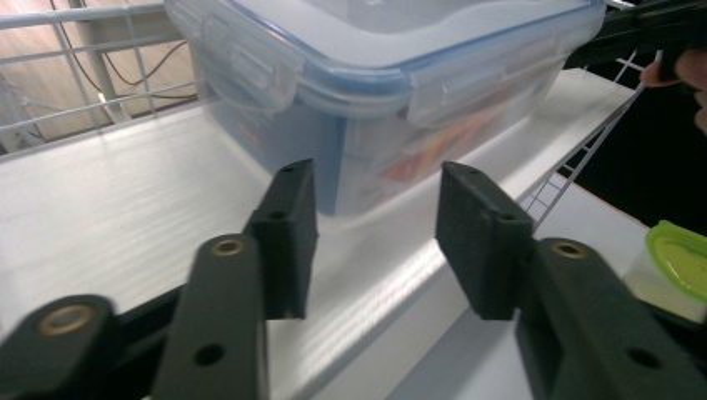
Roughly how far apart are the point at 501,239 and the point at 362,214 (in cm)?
7.8

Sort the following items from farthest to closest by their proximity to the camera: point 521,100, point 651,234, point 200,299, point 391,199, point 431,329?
point 651,234
point 431,329
point 521,100
point 391,199
point 200,299

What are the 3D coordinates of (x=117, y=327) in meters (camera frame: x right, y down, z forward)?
(-0.040, 0.022, 0.061)

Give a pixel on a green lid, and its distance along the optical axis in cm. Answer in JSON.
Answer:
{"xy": [679, 257], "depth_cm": 36.9}

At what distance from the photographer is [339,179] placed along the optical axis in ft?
0.451

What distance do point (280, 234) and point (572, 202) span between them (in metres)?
0.522

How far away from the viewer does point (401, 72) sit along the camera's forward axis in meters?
0.116

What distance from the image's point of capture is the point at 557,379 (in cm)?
6.2

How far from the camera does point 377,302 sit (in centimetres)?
12.1

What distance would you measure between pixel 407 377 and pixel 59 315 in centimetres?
29.2

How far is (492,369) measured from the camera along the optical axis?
1.034 feet

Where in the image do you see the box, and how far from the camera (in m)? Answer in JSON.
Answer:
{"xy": [401, 75], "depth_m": 0.116}

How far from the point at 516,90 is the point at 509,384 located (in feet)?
0.823

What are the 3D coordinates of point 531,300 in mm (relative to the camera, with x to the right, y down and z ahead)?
(39, 22, 78)

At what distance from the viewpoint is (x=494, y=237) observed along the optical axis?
0.082 meters

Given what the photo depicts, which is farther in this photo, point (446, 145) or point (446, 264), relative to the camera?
point (446, 145)

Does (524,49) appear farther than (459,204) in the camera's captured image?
Yes

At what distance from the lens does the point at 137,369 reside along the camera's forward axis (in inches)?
2.43

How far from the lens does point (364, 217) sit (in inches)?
6.00
